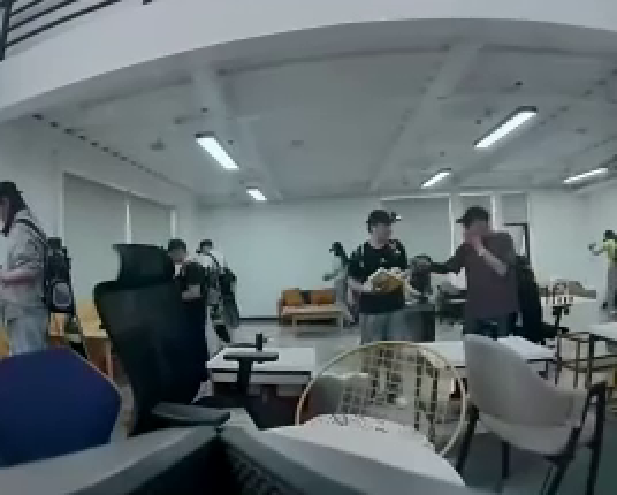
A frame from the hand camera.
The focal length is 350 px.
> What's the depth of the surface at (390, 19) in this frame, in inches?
72 in
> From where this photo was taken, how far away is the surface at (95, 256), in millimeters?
3720 mm
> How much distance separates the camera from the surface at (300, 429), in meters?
0.75 m
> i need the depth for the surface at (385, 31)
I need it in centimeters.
193 cm
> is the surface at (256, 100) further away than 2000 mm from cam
yes
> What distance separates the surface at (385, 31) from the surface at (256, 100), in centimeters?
164 cm
